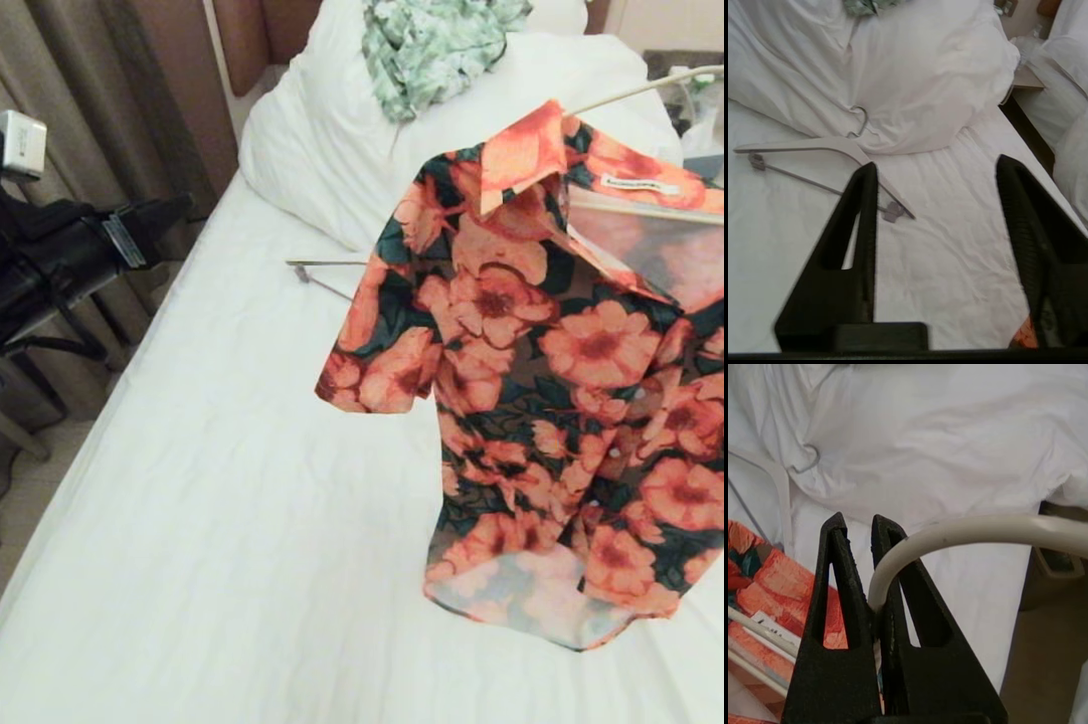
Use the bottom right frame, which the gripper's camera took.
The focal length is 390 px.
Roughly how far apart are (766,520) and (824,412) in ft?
0.981

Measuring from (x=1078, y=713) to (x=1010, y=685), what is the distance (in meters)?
0.348

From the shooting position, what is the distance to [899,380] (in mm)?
874

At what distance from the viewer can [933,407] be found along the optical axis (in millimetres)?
904

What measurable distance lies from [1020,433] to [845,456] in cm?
42.3

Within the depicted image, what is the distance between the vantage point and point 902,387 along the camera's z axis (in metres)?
0.878

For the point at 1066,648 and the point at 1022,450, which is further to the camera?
the point at 1066,648

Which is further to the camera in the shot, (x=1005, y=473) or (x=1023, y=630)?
(x=1023, y=630)

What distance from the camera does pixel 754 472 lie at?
0.984 meters

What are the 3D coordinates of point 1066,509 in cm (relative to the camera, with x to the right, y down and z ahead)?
(53.6, -11.8, 146.8)

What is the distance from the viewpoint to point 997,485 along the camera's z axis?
1.010 m

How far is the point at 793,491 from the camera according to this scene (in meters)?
0.986

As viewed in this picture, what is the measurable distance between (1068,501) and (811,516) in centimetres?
74.9

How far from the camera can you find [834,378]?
2.883 feet

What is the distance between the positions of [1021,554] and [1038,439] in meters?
0.305

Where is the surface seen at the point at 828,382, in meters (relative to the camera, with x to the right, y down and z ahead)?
(-0.185, -0.375, 0.884)

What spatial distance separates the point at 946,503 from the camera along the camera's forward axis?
0.986 m

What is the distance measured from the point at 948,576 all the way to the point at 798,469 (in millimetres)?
465

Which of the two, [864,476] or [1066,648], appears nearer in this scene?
[864,476]

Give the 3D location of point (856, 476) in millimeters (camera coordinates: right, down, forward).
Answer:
(-126, -163, 939)

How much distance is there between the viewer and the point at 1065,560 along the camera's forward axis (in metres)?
1.617
